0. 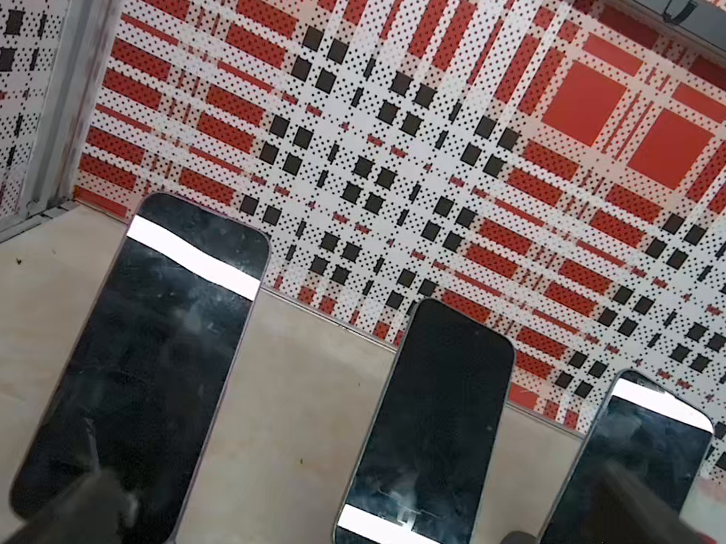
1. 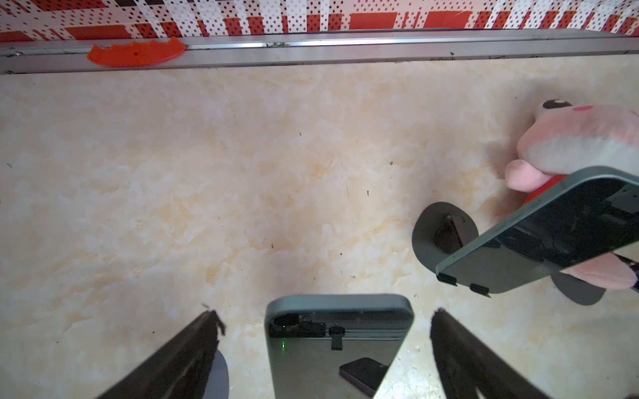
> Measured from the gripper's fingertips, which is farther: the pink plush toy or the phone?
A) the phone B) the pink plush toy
B
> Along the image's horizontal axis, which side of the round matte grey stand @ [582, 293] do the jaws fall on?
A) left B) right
A
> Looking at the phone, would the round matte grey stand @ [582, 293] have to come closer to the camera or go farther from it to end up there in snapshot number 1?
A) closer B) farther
A
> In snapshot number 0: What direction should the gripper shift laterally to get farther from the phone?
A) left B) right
B
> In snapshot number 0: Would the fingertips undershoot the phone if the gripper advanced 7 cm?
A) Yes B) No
A
